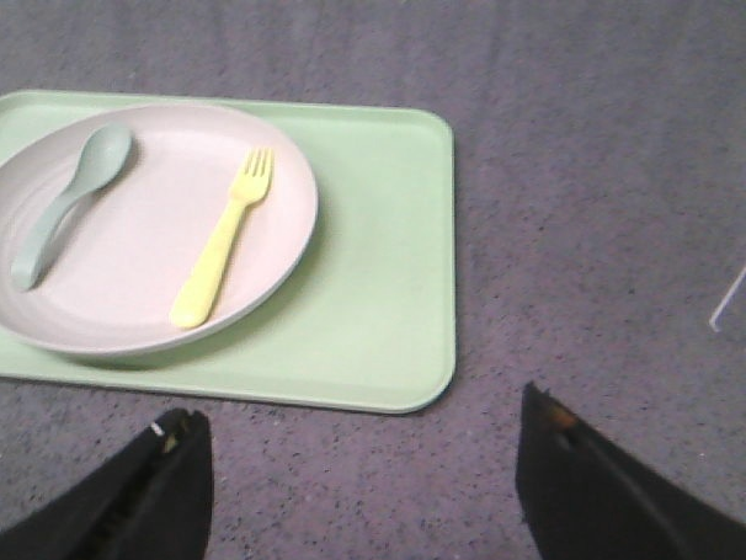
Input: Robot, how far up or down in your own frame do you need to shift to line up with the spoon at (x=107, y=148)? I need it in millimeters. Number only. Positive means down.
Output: -5
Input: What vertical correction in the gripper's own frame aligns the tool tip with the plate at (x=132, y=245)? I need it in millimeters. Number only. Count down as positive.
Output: 49
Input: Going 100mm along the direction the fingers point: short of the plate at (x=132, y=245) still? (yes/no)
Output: Yes.
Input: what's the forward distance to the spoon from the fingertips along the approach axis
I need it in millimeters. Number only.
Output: 352
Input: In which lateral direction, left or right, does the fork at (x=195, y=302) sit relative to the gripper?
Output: left
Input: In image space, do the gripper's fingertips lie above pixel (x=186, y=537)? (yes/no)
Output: Yes.
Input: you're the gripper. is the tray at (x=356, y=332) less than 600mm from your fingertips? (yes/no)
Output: Yes.
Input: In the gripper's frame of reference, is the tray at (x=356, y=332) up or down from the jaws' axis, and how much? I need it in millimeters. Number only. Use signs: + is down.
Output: 84
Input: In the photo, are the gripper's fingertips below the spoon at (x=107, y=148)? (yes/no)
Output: Yes.
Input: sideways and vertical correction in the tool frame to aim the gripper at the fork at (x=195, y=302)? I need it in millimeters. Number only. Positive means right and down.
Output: (-97, 70)
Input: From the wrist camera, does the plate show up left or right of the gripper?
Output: left
